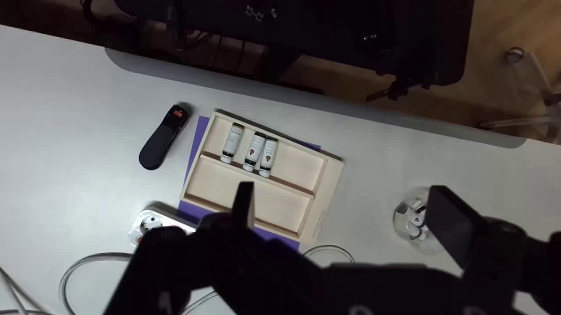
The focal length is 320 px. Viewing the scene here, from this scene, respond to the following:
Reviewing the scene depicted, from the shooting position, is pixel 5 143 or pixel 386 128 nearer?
pixel 5 143

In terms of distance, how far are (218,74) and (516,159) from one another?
0.737 metres

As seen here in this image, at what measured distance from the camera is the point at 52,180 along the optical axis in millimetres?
575

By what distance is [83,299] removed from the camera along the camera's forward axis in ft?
1.956

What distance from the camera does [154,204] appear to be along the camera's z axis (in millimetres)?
614

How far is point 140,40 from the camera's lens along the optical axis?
52.69 inches

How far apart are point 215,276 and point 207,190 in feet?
1.733

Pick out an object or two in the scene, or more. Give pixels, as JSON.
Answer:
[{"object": "adapter", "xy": [151, 223]}]

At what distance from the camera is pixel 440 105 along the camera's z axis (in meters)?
1.586

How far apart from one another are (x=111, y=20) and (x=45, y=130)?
0.941 meters

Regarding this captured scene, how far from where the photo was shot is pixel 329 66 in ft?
4.967

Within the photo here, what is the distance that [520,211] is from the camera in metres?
0.796

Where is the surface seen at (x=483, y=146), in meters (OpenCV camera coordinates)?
(0.480, -0.029, 0.768)

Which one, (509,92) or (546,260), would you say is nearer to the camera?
(546,260)

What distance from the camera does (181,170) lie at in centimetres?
62.2

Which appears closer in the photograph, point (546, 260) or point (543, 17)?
point (546, 260)

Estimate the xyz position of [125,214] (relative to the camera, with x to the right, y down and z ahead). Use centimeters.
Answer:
(-29.4, 10.5, 60.5)

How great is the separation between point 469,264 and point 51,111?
2.212 feet
